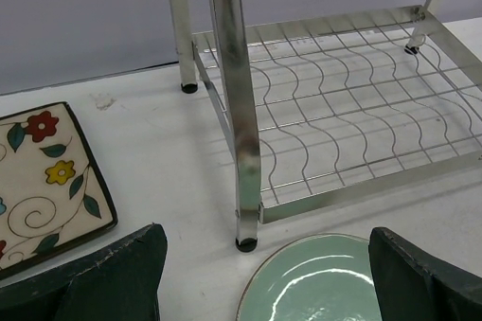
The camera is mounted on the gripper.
Which sideways direction, as seen in the image, moves the gripper toward the cream floral plate at (x=46, y=199)?
A: right B: left
B
If we drive the gripper forward 80 millimetres, do the fingertips go past the point where they'd be even with the cream floral plate at (x=46, y=199)?
A: Yes B: No
B
